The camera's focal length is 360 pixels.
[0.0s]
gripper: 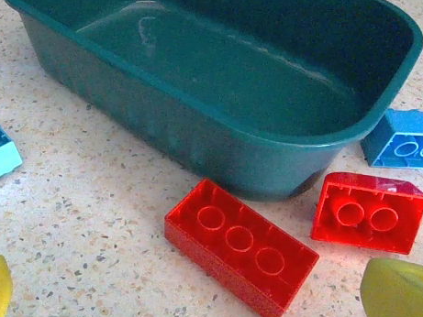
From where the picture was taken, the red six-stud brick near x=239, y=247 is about 161 millimeters away.
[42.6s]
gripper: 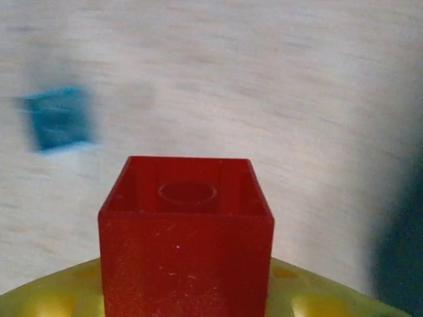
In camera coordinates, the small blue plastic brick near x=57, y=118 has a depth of 176 millimeters.
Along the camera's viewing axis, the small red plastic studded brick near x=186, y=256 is 63 millimeters out.
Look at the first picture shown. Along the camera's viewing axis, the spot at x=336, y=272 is 182 millimeters out.
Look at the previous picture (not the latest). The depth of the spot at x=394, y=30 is 222 millimeters.
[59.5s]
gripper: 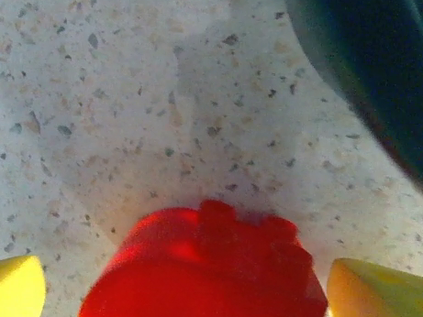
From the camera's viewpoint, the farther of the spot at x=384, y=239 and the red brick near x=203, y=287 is the spot at x=384, y=239.
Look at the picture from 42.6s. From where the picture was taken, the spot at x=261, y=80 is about 220 millimeters away.
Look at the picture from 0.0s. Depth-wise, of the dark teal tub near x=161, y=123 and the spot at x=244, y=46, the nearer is the dark teal tub near x=161, y=123.
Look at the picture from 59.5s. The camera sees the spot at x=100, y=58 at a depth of 92 millimeters.
